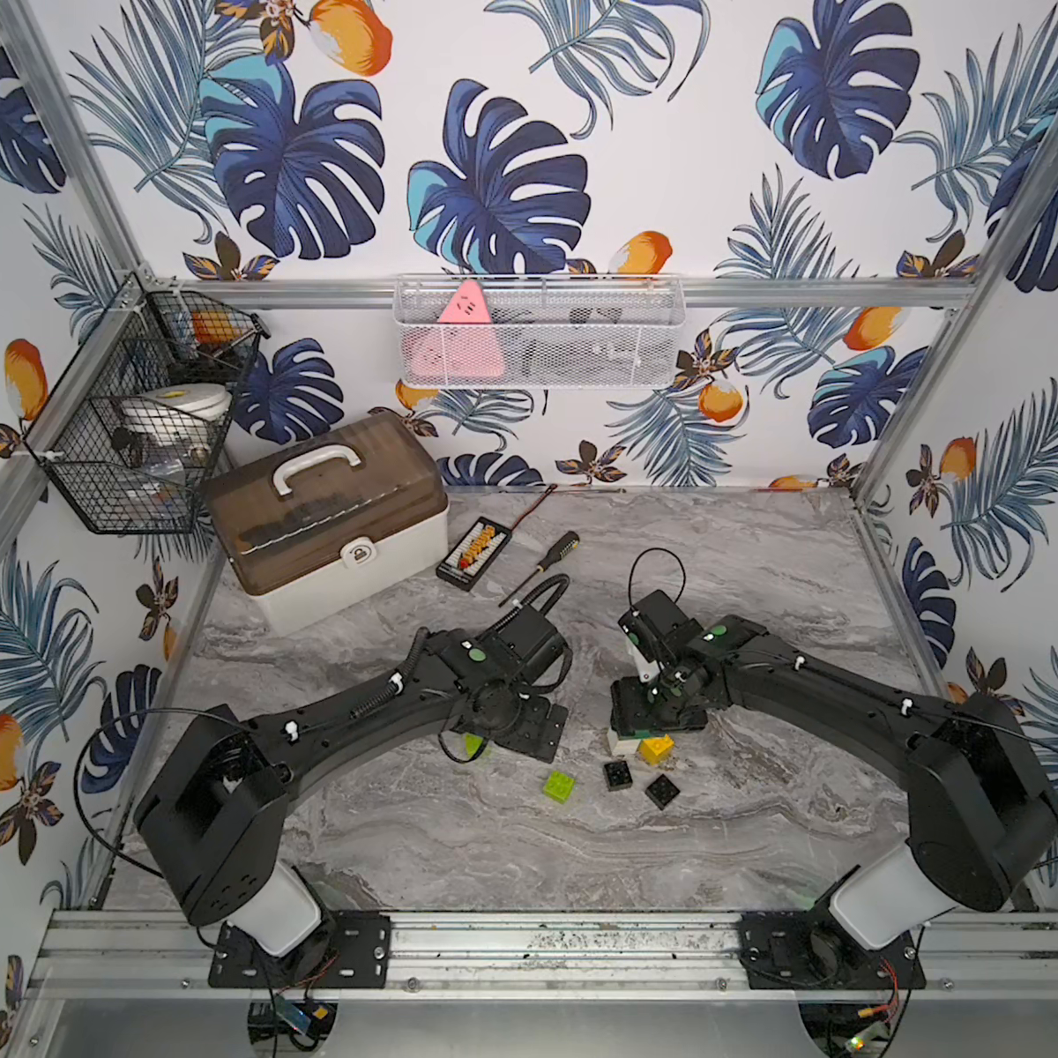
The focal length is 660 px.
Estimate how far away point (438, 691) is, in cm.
55.6
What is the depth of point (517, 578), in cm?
110.6
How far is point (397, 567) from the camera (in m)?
0.99
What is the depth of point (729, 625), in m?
0.66
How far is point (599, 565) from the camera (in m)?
1.13
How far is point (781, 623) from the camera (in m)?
1.05
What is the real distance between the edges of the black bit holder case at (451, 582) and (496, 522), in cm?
13.4
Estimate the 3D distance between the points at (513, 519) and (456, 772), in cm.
46.9
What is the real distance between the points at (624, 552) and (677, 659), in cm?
49.2
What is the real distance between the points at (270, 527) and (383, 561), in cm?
17.2
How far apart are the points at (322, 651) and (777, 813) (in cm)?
69.0
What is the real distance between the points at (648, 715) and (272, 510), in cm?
57.5
